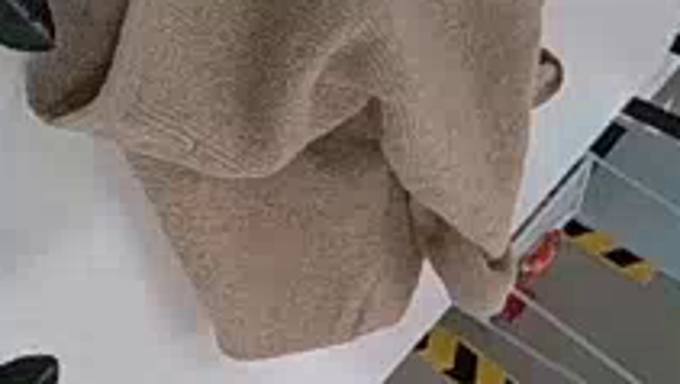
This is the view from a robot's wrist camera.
Does the point at <552, 243> lie beyond 5 m of the camera? Reply YES or NO.

NO

I need the actual distance from the point at <217, 314> to the point at <552, 243>, not the on-screen one. Give it in m.

2.02

Figure out whether the point at <646, 40> or the point at <636, 101> is nearer the camera.

point at <646, 40>

distance the point at <617, 314> and the point at <652, 227>
Give it in m.

0.39

For this image, is the camera closer to the point at <217, 314> or not, when compared with the point at <17, 246>? Reply YES or NO.

NO

How far are the point at <646, 40> and the point at <636, 101> from each other, in m?

1.54

